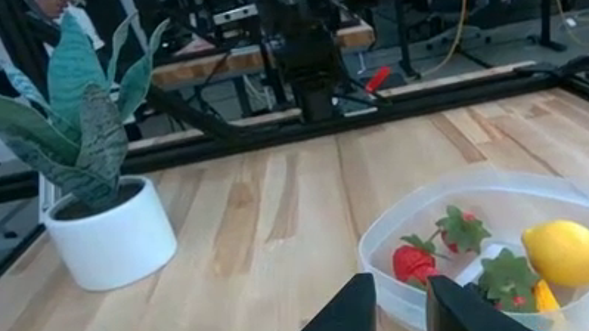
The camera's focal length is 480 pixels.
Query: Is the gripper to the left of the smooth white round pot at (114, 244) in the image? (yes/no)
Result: No.
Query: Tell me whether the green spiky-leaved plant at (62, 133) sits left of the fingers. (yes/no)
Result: Yes.
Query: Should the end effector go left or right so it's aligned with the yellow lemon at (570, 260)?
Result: Right.
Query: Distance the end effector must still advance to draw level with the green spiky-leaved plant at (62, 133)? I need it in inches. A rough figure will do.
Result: 12in.
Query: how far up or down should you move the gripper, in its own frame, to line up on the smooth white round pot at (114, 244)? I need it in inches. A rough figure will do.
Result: 5in down.
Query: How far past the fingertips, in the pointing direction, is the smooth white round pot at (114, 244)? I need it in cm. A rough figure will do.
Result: 29cm.
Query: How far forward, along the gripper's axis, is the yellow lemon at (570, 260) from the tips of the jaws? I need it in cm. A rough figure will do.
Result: 18cm.
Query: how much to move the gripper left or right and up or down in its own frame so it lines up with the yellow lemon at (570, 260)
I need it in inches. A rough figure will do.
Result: 5in right; 3in down.
